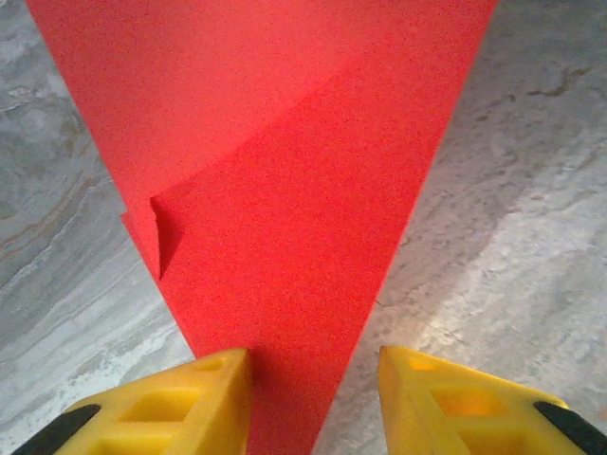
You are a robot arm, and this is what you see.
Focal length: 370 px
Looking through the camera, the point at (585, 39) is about 9.9cm away.
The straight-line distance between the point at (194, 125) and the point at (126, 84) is 2.4cm.
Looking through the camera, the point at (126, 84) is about 10.5cm away.
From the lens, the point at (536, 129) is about 10.1cm away.
